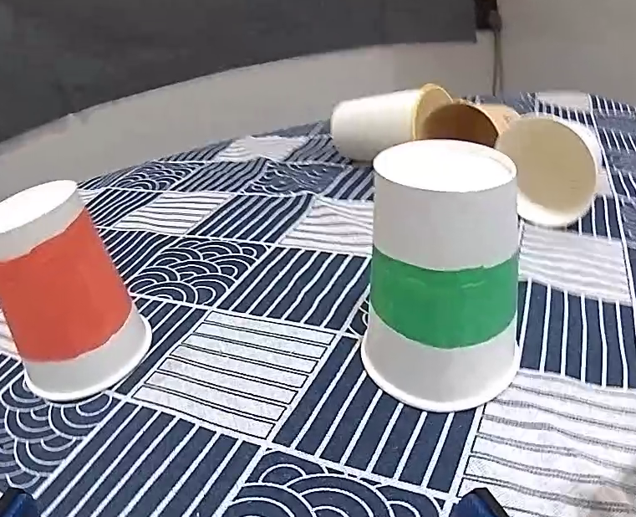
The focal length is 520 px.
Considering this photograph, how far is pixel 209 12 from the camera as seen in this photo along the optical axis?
93.8cm

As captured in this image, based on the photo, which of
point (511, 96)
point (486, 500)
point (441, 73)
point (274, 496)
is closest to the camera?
point (486, 500)

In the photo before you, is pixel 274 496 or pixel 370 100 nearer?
pixel 274 496

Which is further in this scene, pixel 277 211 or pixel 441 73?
pixel 441 73

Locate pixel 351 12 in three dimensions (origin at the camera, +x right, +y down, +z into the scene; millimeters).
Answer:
(86, -532, 1026)

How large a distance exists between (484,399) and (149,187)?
0.37 meters

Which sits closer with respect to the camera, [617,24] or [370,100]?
[370,100]

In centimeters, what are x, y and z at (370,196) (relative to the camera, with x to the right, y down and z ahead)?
(4.0, -4.7, 38.8)

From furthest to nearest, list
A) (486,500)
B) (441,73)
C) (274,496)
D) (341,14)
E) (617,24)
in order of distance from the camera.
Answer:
(441,73) → (341,14) → (617,24) → (274,496) → (486,500)

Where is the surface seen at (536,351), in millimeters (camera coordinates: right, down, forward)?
(104, 40, 225)

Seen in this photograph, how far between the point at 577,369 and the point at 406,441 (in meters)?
0.09

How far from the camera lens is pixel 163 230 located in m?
0.38

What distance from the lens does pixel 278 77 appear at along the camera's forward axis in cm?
104.2

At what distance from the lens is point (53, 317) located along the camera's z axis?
0.686 ft

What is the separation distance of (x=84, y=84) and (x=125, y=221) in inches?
27.04

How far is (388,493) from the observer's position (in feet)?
0.55

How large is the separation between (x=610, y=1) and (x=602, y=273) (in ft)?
2.67

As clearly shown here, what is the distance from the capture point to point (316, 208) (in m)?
0.38

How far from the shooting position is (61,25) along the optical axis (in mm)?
853

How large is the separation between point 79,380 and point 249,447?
9.4 cm

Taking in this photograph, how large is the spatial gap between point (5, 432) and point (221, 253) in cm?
17.6

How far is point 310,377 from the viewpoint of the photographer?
0.23 meters

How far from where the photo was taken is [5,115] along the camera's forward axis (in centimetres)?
89.0
